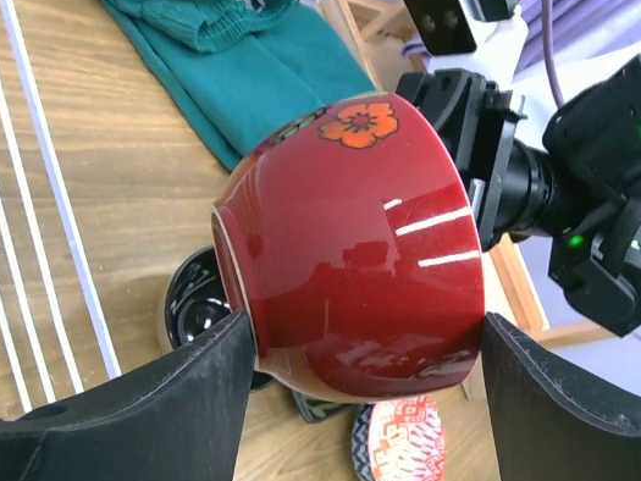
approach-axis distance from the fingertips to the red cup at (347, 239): 0.008 m.
